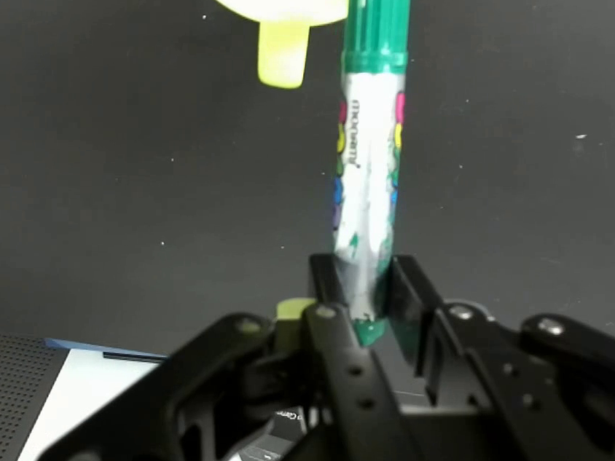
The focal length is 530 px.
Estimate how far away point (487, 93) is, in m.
0.280
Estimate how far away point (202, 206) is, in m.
0.347
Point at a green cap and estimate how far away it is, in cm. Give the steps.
Position in the image: (374, 53)
Endpoints: (347, 17), (408, 19)
Size in the image = √((408 - 347)² + (19 - 17)²) = 61 px
Actual size ≈ 1.6 cm
Depth = focal length × actual size / size in the image = 530 × 1.6 / 61 = 13.9 cm
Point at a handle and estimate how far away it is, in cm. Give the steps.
Position in the image: (284, 71)
Endpoints: (257, 53), (305, 56)
Size in the image = √((305 - 257)² + (56 - 53)²) = 48 px
Actual size ≈ 1.9 cm
Depth = focal length × actual size / size in the image = 530 × 1.9 / 48 = 21.0 cm
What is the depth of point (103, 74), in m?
0.297
